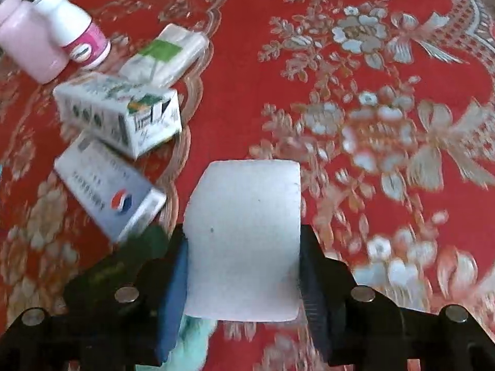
1. The red-blue logo @ (121, 202) lands on which side, left or right, if the image is flipped side-to-side?
right
2. A list sorted from nearest to farthest from the camera puts the red-blue logo @ (121, 202) before the white foam block @ (243, 241). Is that order wrong or correct?
wrong
3. If I poke the right side of the white foam block @ (243, 241), as seen in the image, does it move closer to the red-blue logo @ (121, 202)?
yes
4. Suppose the white foam block @ (243, 241) and the red-blue logo @ (121, 202) were aligned directly in front of the lens, one behind the other. Which would hide the other, the red-blue logo @ (121, 202) or the white foam block @ (243, 241)?
the white foam block
